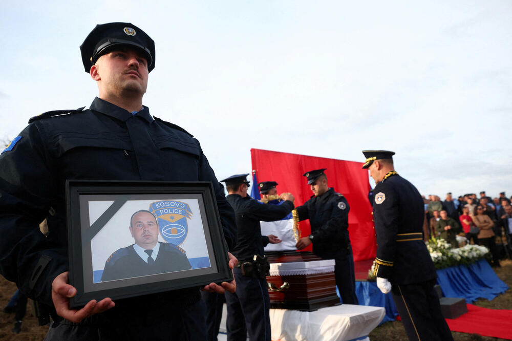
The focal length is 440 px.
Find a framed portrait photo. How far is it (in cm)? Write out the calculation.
Location: (143, 238)
Opposite edges: (69, 240), (222, 237)
Apparent size = √((222 - 69)² + (240 - 237)²) = 153 px
True size ≈ 45.2 cm
Depth = focal length · true size / apparent size = 440 · 45.2 / 153 = 130.0 cm
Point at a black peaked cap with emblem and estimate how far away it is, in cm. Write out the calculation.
Location: (115, 39)
Opposite edges: (80, 45), (154, 41)
Apparent size = √((154 - 80)² + (45 - 41)²) = 74 px
True size ≈ 27.6 cm
Depth = focal length · true size / apparent size = 440 · 27.6 / 74 = 164.1 cm
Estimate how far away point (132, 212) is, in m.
1.318
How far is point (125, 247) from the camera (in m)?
1.276
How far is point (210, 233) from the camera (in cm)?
140.9
